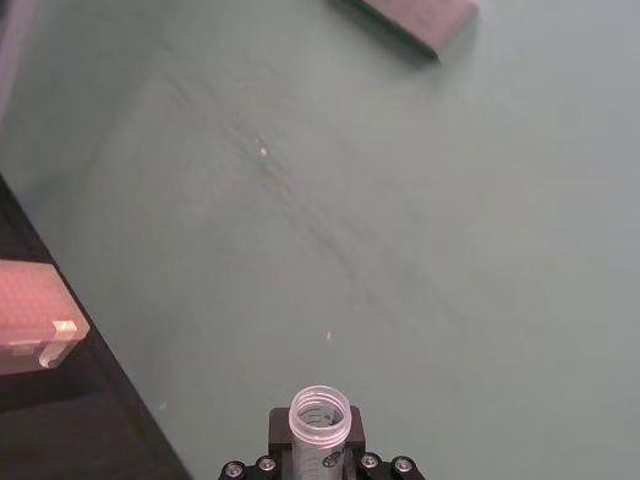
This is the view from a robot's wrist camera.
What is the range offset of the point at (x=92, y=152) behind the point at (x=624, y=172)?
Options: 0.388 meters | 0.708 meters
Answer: 0.388 meters
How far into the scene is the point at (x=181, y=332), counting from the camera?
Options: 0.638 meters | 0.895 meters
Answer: 0.895 meters
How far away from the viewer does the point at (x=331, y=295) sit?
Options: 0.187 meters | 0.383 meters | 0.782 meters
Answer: 0.782 meters
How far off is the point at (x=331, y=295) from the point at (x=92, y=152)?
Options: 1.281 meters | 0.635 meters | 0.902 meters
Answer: 0.635 meters
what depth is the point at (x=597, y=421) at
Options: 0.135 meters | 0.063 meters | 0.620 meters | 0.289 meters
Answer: 0.620 meters
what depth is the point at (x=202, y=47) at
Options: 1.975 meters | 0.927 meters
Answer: 0.927 meters
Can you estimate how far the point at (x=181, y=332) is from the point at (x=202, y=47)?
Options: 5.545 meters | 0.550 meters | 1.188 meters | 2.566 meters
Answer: 0.550 meters
